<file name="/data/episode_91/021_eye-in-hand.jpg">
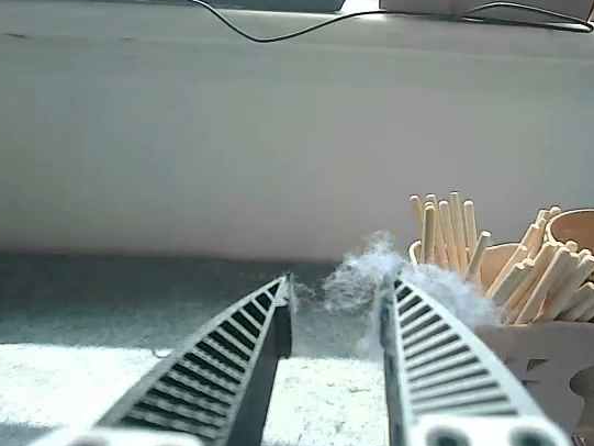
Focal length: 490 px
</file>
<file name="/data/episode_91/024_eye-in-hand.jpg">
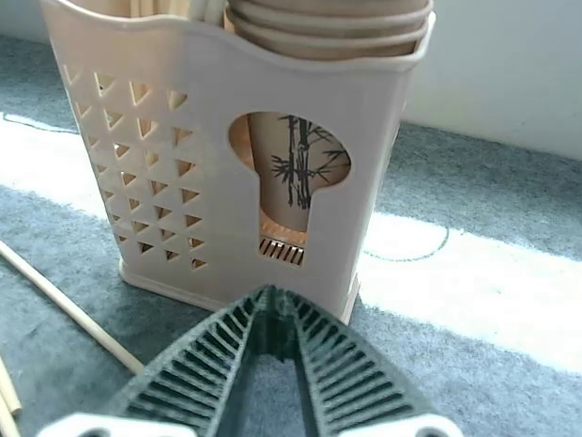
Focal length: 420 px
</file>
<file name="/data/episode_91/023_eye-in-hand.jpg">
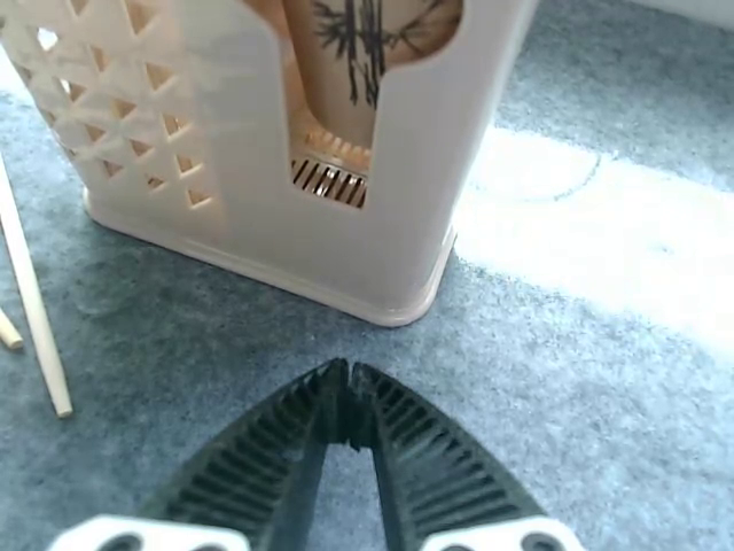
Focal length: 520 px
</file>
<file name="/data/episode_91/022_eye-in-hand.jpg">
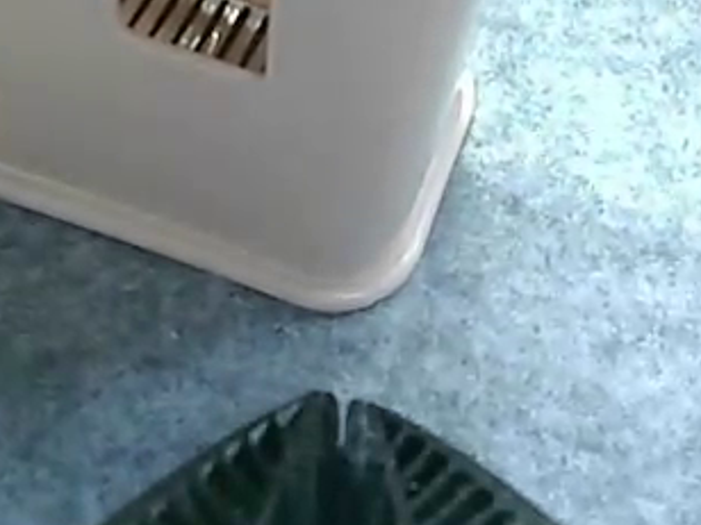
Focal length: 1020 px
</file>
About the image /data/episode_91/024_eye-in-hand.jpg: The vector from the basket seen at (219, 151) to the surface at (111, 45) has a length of 5.3 cm.
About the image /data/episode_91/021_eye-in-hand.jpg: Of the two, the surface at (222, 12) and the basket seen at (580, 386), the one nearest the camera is the basket seen at (580, 386).
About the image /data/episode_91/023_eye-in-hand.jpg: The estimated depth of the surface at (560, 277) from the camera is 20.9 cm.
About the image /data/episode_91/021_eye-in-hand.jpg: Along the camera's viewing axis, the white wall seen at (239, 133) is 50.6 cm out.
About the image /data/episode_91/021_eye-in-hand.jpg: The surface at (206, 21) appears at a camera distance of 42.4 cm.
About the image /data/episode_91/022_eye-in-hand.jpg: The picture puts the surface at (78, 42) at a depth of 14.9 cm.
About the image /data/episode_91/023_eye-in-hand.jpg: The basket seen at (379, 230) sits 14.8 cm from the camera.
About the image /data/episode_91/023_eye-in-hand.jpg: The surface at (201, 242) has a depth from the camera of 18.9 cm.
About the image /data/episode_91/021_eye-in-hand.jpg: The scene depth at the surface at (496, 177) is 51.2 cm.
